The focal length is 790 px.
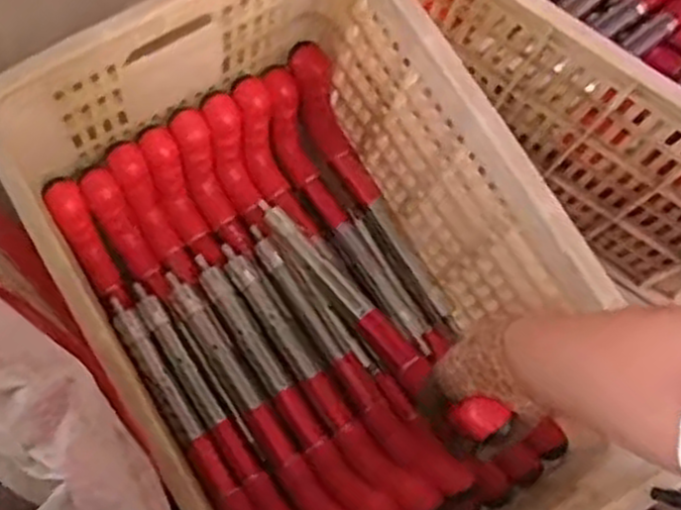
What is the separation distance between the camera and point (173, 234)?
827 mm

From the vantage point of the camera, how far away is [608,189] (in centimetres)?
84.4

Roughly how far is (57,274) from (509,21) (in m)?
0.449

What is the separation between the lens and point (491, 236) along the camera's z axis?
2.437ft

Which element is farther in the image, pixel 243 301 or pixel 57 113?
pixel 243 301

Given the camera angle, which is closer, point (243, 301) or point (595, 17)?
point (243, 301)

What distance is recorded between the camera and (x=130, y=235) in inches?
32.13

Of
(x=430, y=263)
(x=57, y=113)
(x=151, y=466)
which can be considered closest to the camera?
(x=151, y=466)

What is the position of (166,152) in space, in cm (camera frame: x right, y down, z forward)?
(-17.8, -10.2, 78.3)

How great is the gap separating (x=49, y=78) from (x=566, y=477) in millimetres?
558

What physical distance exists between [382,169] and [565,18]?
0.787 ft

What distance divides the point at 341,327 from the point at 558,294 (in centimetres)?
21.8

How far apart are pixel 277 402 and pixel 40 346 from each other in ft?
1.020

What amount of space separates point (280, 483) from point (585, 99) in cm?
45.2

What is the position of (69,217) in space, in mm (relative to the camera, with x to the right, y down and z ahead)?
(-270, -37, 754)

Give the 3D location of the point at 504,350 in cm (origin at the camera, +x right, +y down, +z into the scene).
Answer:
(11.9, 7.4, 61.0)

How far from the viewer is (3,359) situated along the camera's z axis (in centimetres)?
47.2

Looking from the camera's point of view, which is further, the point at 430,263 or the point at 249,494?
the point at 430,263

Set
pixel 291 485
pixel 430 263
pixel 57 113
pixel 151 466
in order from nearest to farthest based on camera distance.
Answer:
pixel 151 466, pixel 57 113, pixel 291 485, pixel 430 263

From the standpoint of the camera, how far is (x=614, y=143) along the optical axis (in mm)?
779

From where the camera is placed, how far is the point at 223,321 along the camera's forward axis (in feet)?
2.552

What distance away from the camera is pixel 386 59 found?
755 millimetres

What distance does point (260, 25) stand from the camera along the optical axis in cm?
75.6
